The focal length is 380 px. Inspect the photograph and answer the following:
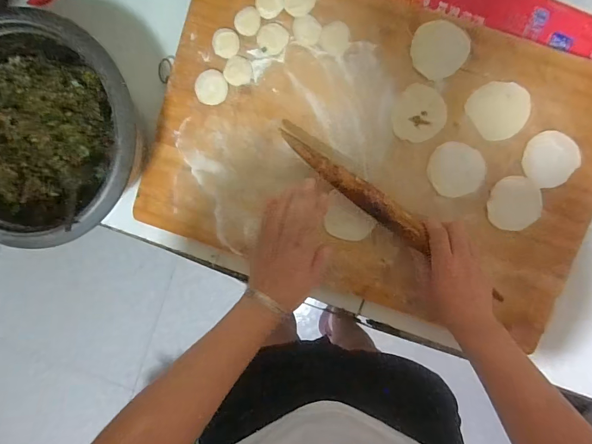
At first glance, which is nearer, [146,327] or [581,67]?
[581,67]

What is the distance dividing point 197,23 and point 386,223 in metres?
0.35

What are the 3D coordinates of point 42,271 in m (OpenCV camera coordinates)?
(-0.878, 0.171, 1.307)

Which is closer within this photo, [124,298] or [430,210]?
[430,210]

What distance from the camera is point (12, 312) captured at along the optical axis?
4.536 ft

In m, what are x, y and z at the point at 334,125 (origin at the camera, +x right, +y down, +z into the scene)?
(0.049, -0.122, 0.483)

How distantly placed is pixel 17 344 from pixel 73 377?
0.24m

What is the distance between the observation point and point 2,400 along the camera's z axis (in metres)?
1.43

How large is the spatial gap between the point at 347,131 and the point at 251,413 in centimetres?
40.3

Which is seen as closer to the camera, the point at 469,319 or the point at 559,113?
the point at 469,319

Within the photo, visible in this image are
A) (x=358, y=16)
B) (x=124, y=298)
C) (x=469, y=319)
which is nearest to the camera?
(x=469, y=319)

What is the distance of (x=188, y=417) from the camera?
0.36m

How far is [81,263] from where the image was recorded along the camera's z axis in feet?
4.16

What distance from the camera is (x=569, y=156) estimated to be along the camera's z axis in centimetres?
47.3

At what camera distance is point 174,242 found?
0.54 metres

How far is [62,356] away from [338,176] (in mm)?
1466

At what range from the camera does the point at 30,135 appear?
47.8 cm

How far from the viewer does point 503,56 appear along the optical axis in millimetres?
465

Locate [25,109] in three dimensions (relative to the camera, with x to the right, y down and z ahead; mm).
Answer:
(-347, -144, 482)

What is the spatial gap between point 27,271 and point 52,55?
1.13 m

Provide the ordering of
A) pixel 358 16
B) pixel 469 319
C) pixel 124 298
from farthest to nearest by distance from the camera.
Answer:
pixel 124 298
pixel 358 16
pixel 469 319

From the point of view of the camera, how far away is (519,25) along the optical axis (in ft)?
1.60

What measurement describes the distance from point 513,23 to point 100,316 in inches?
57.95
